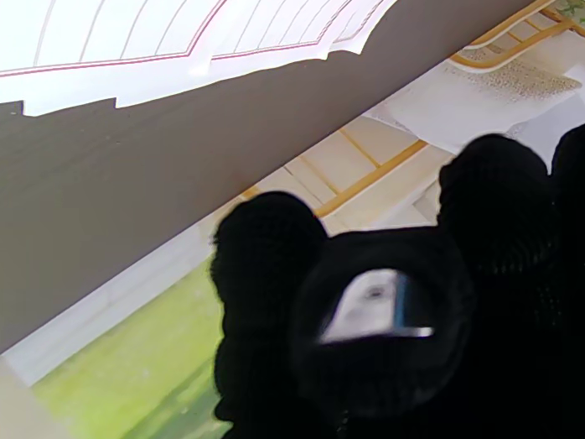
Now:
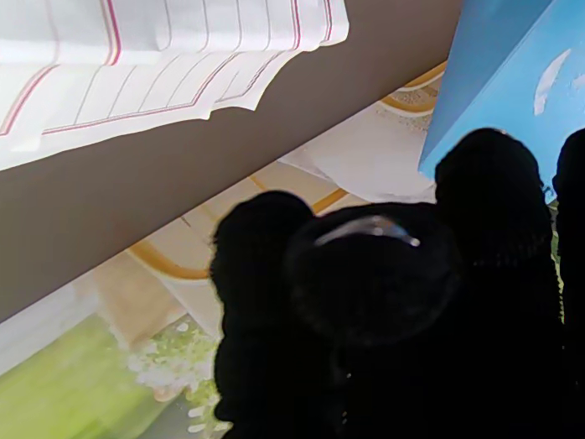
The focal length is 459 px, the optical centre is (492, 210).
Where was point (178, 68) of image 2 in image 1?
[316, 0]
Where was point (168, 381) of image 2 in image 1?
hidden
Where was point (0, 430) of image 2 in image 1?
[147, 350]
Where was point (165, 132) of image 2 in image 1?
[289, 71]
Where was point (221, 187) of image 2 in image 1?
[315, 140]
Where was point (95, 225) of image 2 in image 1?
[223, 165]
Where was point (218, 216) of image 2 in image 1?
[313, 165]
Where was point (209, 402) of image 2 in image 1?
hidden
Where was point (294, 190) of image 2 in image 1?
[378, 141]
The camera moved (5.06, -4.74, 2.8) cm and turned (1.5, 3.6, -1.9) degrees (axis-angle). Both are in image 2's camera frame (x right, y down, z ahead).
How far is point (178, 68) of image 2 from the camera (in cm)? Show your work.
Same point in image 1: (316, 0)
Lens distortion: small
With the camera's turn undone = (316, 0) rotated by (-1.5, -3.6, 1.9) degrees = (291, 3)
Shift in x = 291 - 178 = 113 px
Pixels from centre = 291 - 492 = -201 px
Depth = (focal length * move right - pixels from centre * move ahead) / shift = (459 * 5.06 - (-201) * 2.8) / 113 = (2322.54 - (-562.8)) / 113 = 2885.34 / 113 = 25.5 cm
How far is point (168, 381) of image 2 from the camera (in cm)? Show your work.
Same point in image 1: hidden, so can't triangulate
Depth: about 38.8 cm
